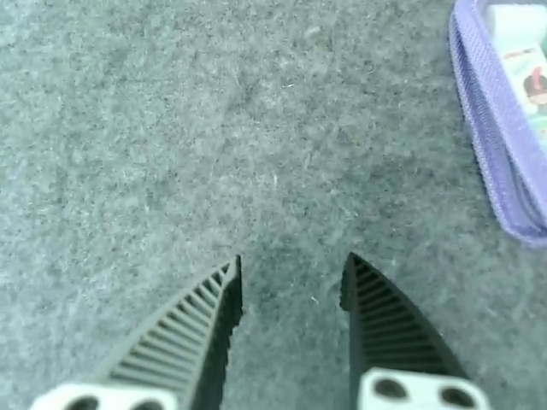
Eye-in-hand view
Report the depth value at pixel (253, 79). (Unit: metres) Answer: 0.175 metres.
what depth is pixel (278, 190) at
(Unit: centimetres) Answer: 16.1 centimetres.
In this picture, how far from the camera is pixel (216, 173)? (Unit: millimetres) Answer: 163 millimetres.
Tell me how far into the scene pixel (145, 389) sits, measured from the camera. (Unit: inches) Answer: 2.9 inches.
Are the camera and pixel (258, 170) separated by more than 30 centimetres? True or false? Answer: False.
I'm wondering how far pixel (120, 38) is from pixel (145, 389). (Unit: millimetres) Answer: 164 millimetres.
